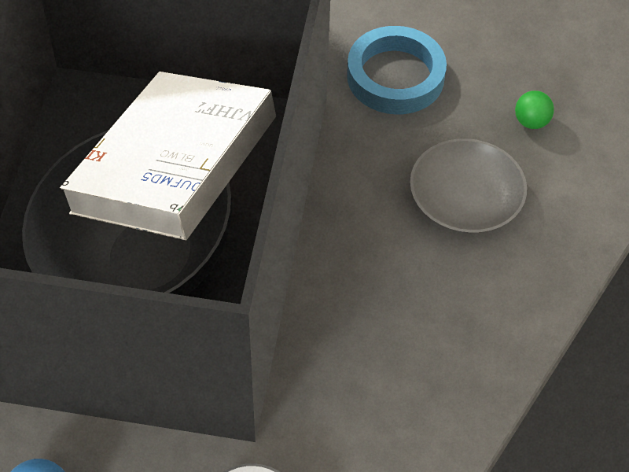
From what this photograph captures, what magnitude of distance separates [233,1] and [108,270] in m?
0.287

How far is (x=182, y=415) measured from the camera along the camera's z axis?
3.524 feet

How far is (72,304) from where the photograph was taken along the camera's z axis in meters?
0.944

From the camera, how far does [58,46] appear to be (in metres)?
1.304

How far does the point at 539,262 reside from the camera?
1.206m

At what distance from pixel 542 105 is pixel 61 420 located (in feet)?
1.870

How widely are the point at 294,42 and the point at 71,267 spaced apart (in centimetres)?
31.4

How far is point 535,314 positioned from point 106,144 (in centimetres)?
42.9

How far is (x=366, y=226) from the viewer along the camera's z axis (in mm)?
1226

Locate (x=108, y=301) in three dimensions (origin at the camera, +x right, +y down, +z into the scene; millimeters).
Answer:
(-154, 49, 931)

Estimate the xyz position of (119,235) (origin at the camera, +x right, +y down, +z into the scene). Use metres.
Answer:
(-0.188, 0.000, 1.202)

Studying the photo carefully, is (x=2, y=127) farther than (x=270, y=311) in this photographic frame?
Yes

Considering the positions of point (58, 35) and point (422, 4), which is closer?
point (58, 35)

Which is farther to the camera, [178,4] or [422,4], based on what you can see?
[422,4]

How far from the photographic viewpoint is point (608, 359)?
6.478ft

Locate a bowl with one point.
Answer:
[468, 185]

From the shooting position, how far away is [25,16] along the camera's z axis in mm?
1210

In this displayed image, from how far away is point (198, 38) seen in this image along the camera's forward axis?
4.130 ft
